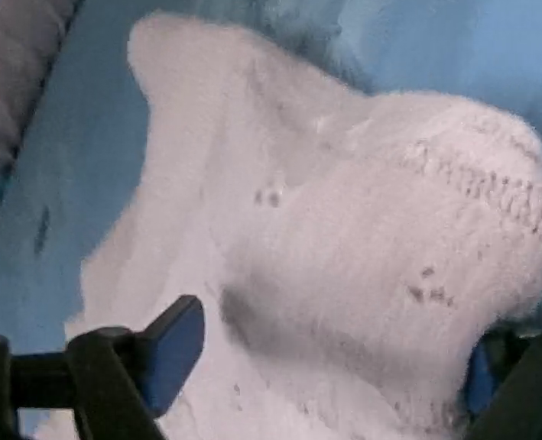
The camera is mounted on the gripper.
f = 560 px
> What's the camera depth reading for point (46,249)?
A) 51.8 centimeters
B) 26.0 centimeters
A) 51.8 centimeters
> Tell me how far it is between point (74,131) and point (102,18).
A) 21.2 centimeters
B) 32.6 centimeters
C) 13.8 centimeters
C) 13.8 centimeters
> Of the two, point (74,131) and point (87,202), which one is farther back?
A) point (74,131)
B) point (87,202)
A) point (74,131)
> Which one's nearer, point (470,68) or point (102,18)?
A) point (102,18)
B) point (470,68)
B) point (470,68)
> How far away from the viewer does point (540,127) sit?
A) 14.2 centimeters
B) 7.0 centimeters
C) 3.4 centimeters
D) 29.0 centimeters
A) 14.2 centimeters
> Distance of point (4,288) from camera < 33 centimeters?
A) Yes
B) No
B) No
